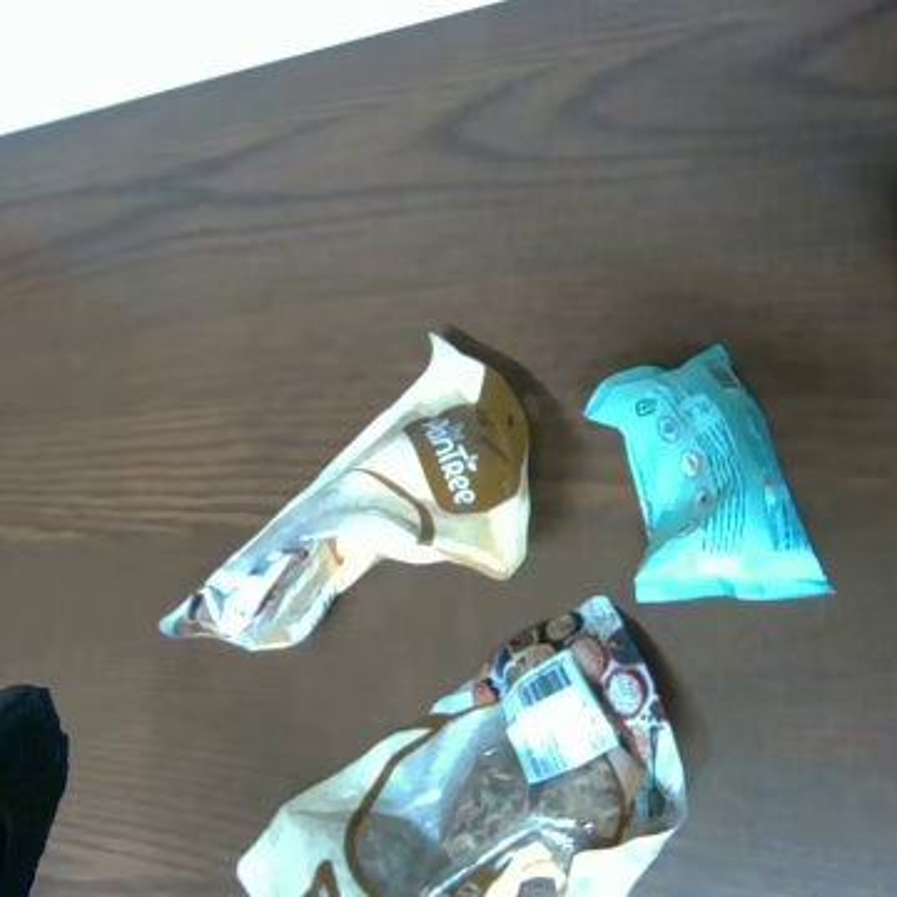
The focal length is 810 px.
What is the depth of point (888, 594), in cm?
34.2
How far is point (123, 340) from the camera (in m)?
0.55
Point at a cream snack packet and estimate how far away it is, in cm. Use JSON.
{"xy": [414, 499], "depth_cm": 37.7}
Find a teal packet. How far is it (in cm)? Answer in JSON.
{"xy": [728, 544], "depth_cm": 33.5}
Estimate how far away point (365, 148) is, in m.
0.53
